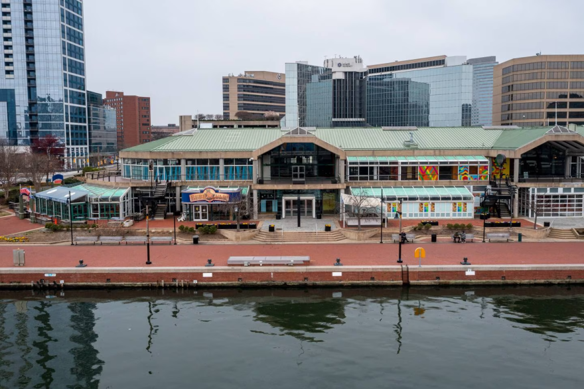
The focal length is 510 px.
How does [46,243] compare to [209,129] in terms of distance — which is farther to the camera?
[209,129]

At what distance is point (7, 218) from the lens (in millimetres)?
57344

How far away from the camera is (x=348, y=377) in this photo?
23.2m

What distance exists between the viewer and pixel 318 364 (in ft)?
80.4

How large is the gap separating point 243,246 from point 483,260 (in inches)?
744

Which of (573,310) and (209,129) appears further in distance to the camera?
(209,129)

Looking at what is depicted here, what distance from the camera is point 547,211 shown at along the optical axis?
5191 centimetres

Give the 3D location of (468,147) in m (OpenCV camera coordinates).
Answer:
(19.72, -5.29, 56.97)

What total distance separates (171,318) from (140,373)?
653 centimetres

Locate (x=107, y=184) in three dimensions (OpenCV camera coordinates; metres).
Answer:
(-20.16, -1.05, 55.75)

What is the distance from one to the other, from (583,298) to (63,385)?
31.1 metres

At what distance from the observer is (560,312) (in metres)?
30.8

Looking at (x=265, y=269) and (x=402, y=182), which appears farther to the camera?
(x=402, y=182)

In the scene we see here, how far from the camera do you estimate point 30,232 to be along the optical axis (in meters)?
48.6

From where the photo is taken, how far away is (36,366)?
24359 millimetres

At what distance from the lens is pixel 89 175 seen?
64375 millimetres

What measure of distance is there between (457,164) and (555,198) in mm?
10068

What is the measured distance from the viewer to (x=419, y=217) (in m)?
51.3

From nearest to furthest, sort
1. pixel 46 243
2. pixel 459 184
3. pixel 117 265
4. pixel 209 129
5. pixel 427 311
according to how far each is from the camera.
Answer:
pixel 427 311 < pixel 117 265 < pixel 46 243 < pixel 459 184 < pixel 209 129

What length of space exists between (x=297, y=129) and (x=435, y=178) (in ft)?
51.3

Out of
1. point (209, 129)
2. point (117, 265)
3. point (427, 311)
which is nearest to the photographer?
point (427, 311)

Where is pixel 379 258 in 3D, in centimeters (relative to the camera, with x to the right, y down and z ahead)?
(660, 480, 3834)

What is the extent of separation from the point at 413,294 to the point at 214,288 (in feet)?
44.4
